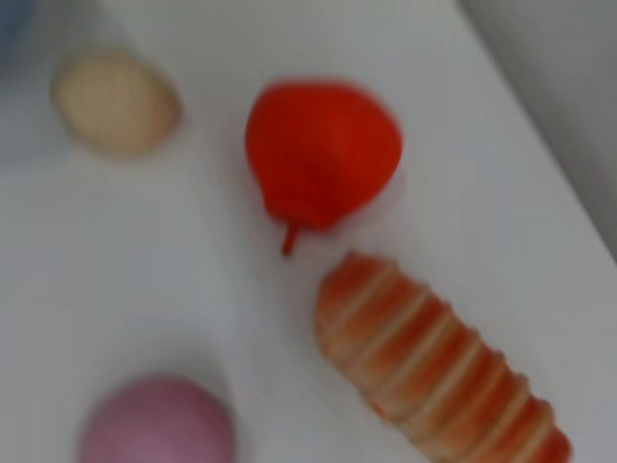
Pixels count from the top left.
Depth of the surface at (334, 205) minus depth of the surface at (90, 413), in centimetres? Return JSON.
=> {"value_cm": 4.9}
What's the straight distance from the surface at (90, 413) over to the surface at (563, 238), in centimetres? Return JSON.
=> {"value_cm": 28.8}
What depth does the camera see the surface at (563, 238) at, in centimetres? Return JSON.
=> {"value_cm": 36.9}
Would you say the surface at (4, 235) or the surface at (75, 29) is farther from the camera? Return JSON.
=> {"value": "surface at (75, 29)"}
The surface at (22, 90) to the surface at (334, 205), how far, in centimetres? Return JSON.
=> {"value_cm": 18.0}
How far is the surface at (143, 96) from where the picture was taken, in centimetres? Return JSON.
=> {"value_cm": 29.6}
I need the actual distance from the surface at (4, 235) to the surface at (143, 96), not the on-screen one. Answer in centimetres. Return JSON.
=> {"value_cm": 9.5}
